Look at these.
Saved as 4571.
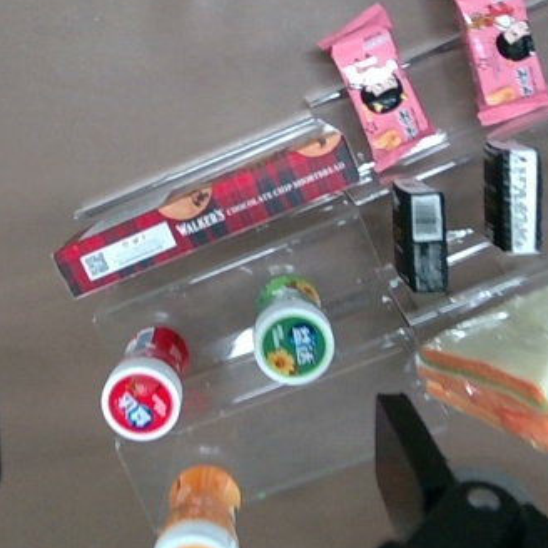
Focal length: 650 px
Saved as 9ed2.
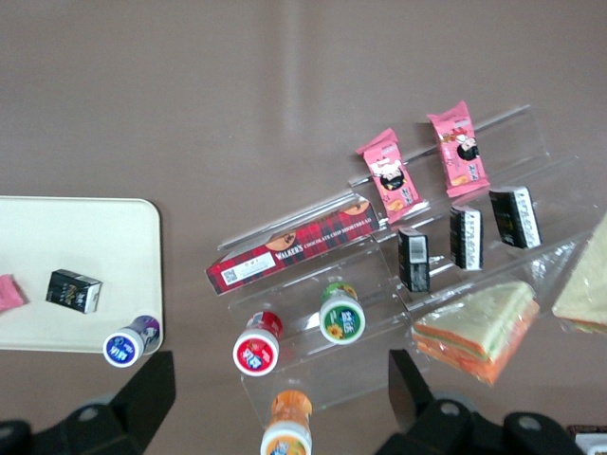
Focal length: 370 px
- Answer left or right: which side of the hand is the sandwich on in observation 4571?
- Right
